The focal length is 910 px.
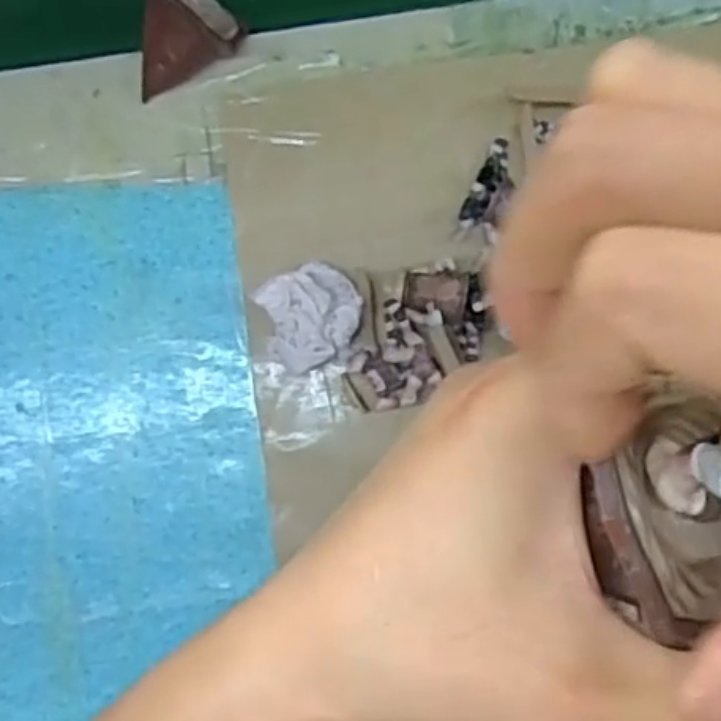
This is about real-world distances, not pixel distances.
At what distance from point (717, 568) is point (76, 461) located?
44.6 cm

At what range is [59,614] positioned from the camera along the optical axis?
21.64 inches

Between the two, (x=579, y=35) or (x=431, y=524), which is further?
(x=579, y=35)

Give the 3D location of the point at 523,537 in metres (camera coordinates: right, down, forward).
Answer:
(0.032, 0.035, 0.178)

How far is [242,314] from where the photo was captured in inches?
21.74

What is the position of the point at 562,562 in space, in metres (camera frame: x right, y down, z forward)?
(0.040, 0.040, 0.178)

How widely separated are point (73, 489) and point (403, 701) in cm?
42.1

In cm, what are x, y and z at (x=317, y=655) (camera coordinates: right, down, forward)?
(-0.9, 6.0, 18.4)

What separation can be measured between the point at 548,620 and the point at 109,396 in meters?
0.425

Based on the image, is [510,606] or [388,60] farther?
[388,60]

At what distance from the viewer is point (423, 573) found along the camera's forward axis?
0.582 ft

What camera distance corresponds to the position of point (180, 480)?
0.550 metres

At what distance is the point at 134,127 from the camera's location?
0.556m

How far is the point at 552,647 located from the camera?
0.170 meters

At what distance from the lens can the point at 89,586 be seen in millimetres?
550

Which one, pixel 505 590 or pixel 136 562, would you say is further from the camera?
pixel 136 562

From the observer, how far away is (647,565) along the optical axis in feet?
0.557

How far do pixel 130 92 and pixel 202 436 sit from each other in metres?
0.216

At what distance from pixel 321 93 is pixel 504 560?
42.4cm

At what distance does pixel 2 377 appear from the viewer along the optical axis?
1.818 ft

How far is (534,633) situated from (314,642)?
44 mm
